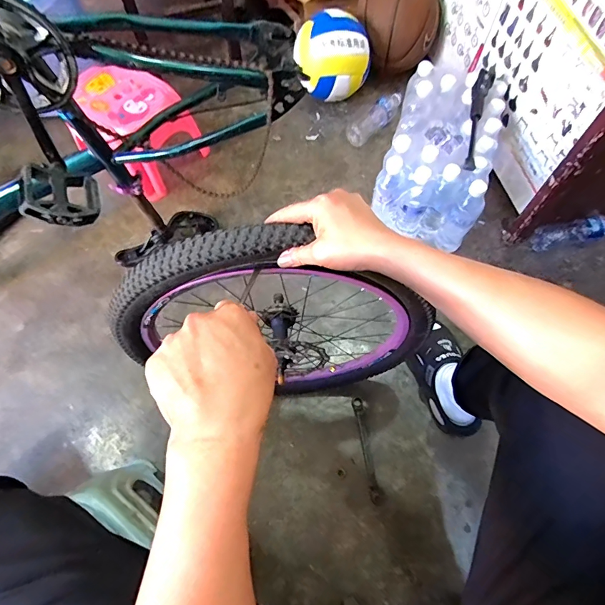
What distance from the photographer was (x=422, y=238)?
39.33 inches

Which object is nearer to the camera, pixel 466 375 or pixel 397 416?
pixel 466 375

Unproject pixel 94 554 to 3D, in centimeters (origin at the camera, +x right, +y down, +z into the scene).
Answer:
(-25.7, 31.3, 49.0)

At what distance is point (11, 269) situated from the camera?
3.326ft

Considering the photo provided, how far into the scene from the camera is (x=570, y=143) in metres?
0.815

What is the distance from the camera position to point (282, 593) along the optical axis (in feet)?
2.279

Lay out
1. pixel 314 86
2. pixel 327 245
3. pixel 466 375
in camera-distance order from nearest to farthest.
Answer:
1. pixel 327 245
2. pixel 466 375
3. pixel 314 86

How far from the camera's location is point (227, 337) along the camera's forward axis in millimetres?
288

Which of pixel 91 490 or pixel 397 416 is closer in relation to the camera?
pixel 91 490

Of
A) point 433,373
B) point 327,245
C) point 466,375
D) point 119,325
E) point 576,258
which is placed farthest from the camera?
point 576,258

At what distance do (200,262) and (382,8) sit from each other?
100.9 cm

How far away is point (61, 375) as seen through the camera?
2.922 ft

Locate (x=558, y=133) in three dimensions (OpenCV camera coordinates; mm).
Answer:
(545, -356, 842)

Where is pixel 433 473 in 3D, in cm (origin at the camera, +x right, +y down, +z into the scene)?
(27.0, 35.2, 78.2)

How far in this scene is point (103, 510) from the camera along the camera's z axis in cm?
58.4

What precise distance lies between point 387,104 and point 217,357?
1.098m

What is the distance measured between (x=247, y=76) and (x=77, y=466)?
0.791m

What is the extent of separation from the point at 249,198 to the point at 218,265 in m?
0.652

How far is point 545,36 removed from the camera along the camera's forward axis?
81.4 centimetres

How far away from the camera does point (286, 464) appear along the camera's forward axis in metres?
0.802

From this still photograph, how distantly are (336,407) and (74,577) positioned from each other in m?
0.521

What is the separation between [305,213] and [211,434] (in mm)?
259
